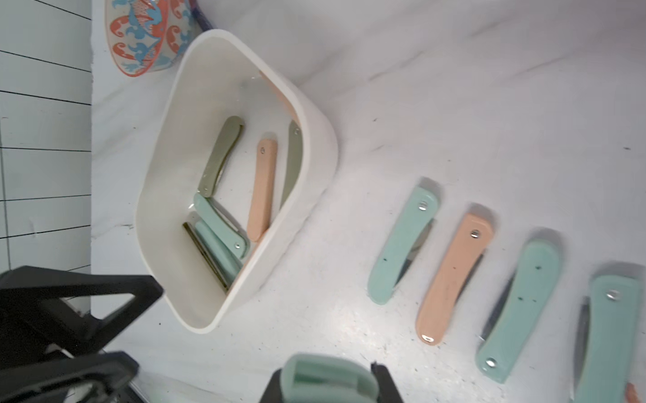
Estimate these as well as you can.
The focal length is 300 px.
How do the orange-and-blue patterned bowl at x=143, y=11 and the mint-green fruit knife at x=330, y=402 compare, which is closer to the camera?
the mint-green fruit knife
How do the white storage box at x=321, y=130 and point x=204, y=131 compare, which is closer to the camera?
the white storage box at x=321, y=130
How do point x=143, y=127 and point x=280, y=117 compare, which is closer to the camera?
point x=280, y=117
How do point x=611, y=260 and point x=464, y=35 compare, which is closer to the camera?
point x=611, y=260
